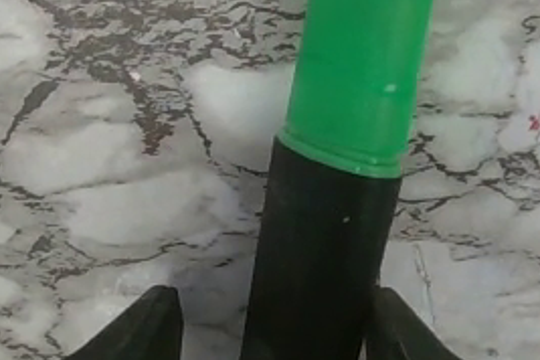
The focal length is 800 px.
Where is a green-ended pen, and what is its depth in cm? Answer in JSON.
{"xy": [340, 144], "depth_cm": 12.8}
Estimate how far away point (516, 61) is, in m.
0.141
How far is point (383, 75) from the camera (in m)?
0.126
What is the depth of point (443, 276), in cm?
15.2
